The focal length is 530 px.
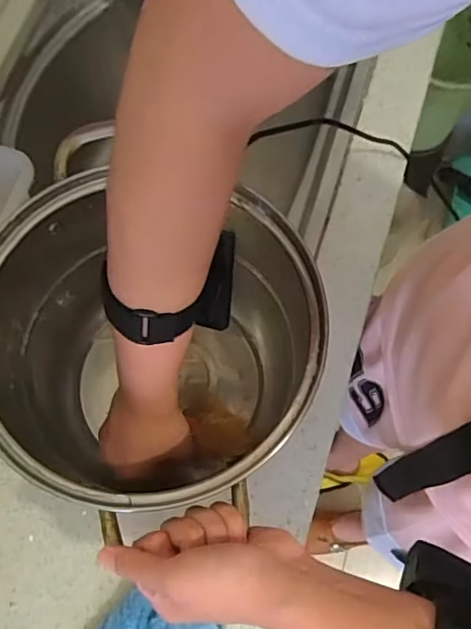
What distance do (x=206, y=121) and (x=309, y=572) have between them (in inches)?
9.33

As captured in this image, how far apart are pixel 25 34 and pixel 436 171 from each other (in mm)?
1041

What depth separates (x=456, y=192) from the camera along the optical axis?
4.439 ft

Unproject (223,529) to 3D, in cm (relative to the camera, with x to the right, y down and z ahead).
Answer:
(-0.7, 13.1, 30.4)

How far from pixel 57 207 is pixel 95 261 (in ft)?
0.276

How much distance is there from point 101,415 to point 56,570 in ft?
0.497

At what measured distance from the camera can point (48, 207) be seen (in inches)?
15.91

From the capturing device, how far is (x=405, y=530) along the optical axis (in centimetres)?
55.6

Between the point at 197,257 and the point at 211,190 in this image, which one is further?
the point at 197,257

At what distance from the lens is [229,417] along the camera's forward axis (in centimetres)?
45.9

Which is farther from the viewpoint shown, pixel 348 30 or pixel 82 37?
pixel 82 37

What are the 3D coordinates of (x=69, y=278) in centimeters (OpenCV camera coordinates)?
(-15.0, -3.1, 47.9)

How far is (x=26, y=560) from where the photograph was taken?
17.81 inches

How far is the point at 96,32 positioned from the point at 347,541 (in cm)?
102.8

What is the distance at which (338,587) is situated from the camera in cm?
27.3

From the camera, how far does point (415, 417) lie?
423 mm

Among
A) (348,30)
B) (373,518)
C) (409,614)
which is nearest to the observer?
(348,30)

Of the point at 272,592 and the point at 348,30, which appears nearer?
the point at 348,30

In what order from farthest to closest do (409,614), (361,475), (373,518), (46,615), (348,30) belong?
(361,475)
(373,518)
(46,615)
(409,614)
(348,30)

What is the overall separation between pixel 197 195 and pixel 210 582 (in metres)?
0.205

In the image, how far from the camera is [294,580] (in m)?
0.271

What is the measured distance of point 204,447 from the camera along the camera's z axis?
0.451 meters

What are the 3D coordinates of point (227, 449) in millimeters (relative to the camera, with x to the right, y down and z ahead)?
(-7, 123, 461)
